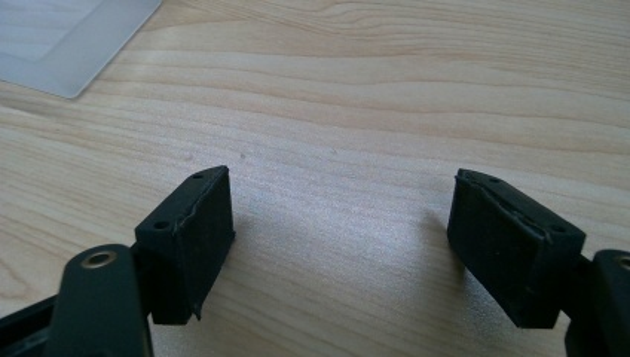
<question>Say the depth of pixel (324, 213).
1) 110 millimeters 2) 42 millimeters 3) 67 millimeters 4) 178 millimeters</question>
<answer>1) 110 millimeters</answer>
<question>How far back from the lens is pixel (144, 18)?
1) 155 millimeters 2) 236 millimeters</question>
<answer>1) 155 millimeters</answer>
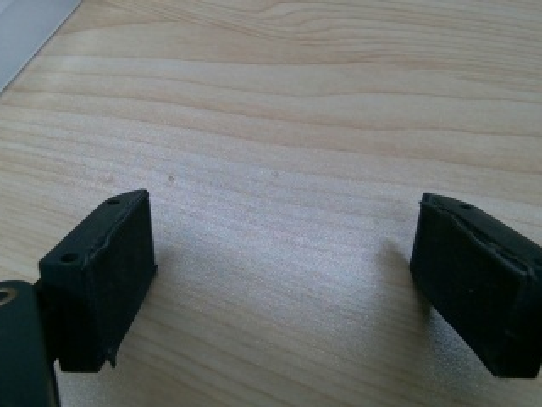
<question>Say the depth of pixel (165, 26).
1) 151 millimeters 2) 72 millimeters 3) 218 millimeters 4) 104 millimeters</question>
<answer>1) 151 millimeters</answer>
<question>How far back from the lens is pixel (195, 348)?
1) 61 millimeters 2) 147 millimeters 3) 94 millimeters 4) 39 millimeters</question>
<answer>3) 94 millimeters</answer>
